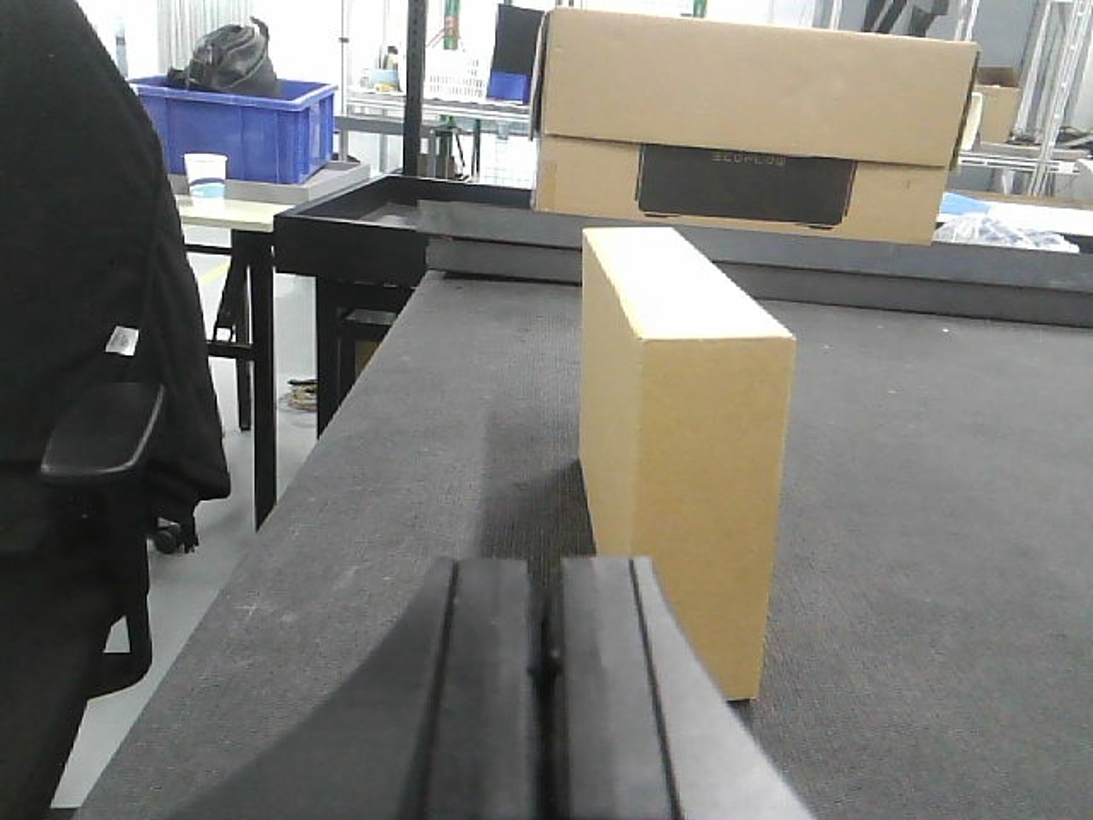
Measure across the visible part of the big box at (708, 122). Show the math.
True size ≈ 48.0 cm
Opposite edges: (534, 107), (957, 144)
Apparent size = sqrt((957 - 534)^2 + (144 - 107)^2) = 425 px
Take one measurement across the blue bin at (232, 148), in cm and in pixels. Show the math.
True size ≈ 15.4 cm
Opposite edges: (231, 178), (234, 94)
Apparent size = sqrt((234 - 231)^2 + (178 - 94)^2) = 84 px
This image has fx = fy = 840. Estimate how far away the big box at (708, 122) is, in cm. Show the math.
Depth = focal length * true size / apparent size = 840 * 48.0 / 425 = 94.9 cm
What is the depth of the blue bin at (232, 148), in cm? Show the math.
Depth = focal length * true size / apparent size = 840 * 15.4 / 84 = 154.0 cm
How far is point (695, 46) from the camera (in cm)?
91.8
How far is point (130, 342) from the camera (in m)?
0.967
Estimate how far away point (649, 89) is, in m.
0.932
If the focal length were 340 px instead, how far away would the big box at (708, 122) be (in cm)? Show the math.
Depth = focal length * true size / apparent size = 340 * 48.0 / 425 = 38.4 cm
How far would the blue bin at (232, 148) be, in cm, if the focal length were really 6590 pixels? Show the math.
Depth = focal length * true size / apparent size = 6590 * 15.4 / 84 = 1208.2 cm
